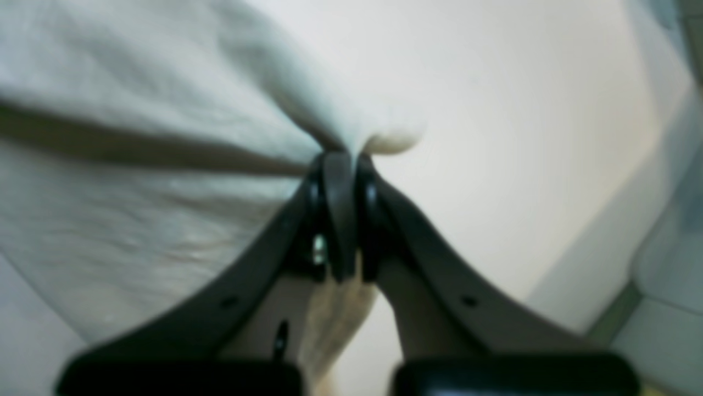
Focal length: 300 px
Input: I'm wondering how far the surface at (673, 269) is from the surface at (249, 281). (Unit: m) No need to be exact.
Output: 0.54 metres
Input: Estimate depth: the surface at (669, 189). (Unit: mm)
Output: 355 millimetres
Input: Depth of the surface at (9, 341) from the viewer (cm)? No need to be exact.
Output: 17 centimetres
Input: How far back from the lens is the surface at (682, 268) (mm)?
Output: 370 millimetres
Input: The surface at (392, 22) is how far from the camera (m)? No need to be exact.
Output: 0.21 metres
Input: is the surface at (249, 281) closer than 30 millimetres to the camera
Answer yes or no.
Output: No
